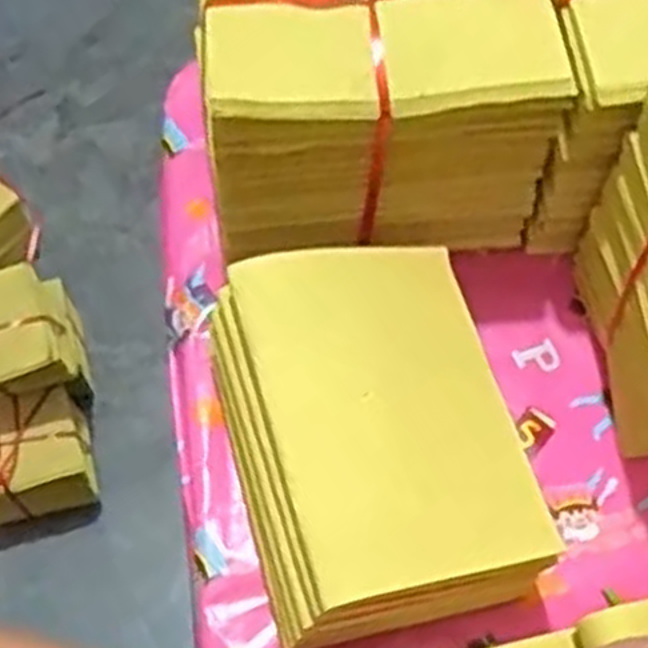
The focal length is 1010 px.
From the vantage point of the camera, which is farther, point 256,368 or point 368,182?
point 368,182

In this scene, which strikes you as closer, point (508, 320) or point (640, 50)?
point (640, 50)

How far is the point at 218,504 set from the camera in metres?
0.493

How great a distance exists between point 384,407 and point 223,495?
109mm

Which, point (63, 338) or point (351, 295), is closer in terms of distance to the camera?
point (351, 295)

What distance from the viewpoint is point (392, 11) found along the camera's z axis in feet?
1.554

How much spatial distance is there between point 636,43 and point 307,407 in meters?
0.220

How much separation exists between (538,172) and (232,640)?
0.271 metres

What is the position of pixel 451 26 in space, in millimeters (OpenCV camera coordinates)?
(59, -136, 484)

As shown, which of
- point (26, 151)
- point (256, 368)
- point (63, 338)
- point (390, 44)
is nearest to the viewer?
point (256, 368)

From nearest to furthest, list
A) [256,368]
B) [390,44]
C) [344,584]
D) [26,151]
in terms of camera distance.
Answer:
[344,584]
[256,368]
[390,44]
[26,151]

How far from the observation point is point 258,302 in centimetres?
44.7

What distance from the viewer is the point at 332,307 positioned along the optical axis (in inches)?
17.93

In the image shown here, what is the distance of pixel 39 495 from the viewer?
1.192 meters

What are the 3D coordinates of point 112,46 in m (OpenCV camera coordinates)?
(-0.313, -0.409, 1.581)

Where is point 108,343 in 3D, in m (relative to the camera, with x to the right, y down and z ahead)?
(-0.284, 0.028, 1.354)

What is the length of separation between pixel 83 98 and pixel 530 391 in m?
1.193

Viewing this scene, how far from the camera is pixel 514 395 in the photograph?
0.523m

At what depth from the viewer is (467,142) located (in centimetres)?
47.7

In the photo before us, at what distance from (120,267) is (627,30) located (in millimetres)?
1006

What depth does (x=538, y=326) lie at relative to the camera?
544 mm

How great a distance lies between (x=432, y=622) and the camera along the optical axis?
0.456 metres

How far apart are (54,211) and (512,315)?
1.050 meters
